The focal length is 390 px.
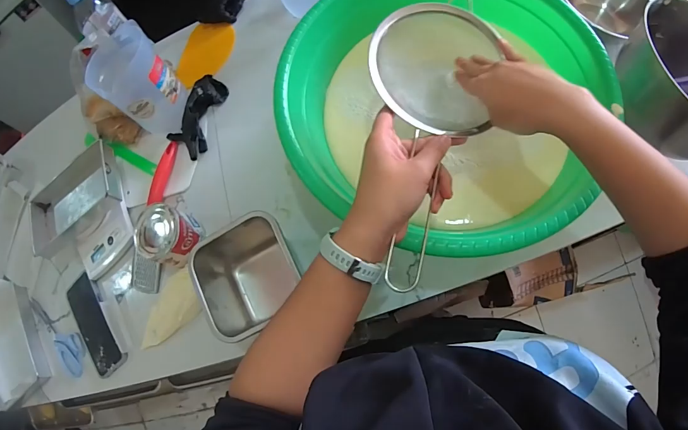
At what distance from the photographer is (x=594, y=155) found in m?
0.257

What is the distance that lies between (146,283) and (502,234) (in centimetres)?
49.2

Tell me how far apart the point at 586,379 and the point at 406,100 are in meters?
0.302

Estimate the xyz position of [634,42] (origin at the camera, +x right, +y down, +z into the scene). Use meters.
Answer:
(0.341, -0.220, 0.342)

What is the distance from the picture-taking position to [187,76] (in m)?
0.594

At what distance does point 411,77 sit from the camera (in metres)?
0.397

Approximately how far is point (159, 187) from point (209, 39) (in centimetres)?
27.6

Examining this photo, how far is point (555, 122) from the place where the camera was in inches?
10.70

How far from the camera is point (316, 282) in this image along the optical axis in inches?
12.30

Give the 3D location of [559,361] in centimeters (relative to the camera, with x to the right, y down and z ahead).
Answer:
(14.3, 10.0, 22.0)

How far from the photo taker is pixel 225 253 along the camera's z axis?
48.9 centimetres

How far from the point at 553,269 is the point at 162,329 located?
83.2 cm

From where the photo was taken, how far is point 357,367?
10.69 inches

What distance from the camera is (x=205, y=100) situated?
1.840 ft

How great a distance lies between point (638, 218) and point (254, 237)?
428 millimetres

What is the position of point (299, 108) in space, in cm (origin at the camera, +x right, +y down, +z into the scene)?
(-5.2, -11.9, 42.5)

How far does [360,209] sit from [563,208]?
193mm

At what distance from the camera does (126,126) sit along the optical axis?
55.9 cm
